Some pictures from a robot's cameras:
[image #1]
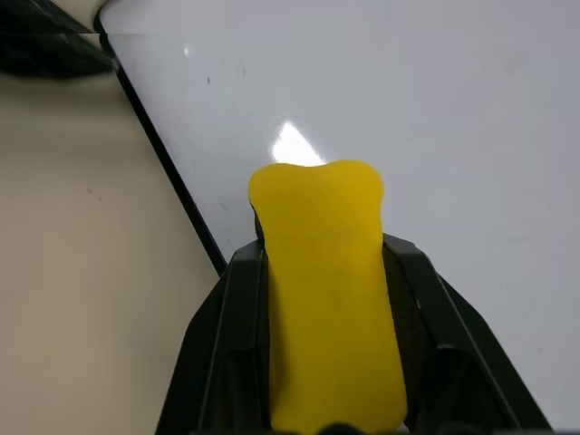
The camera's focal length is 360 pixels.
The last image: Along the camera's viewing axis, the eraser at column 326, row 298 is 8.1 centimetres out.
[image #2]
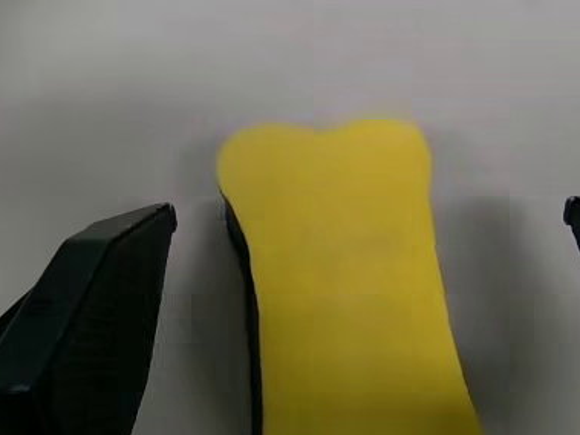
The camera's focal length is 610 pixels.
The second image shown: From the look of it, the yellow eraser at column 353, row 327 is 9.6 centimetres from the camera.
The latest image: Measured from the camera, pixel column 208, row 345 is 10.6 centimetres away.
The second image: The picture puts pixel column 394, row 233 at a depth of 10.2 centimetres.
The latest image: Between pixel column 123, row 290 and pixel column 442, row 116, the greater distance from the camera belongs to pixel column 442, row 116.
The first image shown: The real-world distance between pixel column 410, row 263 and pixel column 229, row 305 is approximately 4.0 centimetres.
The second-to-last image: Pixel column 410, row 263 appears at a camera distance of 7.8 centimetres.
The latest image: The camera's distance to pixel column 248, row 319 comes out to 10.8 centimetres.
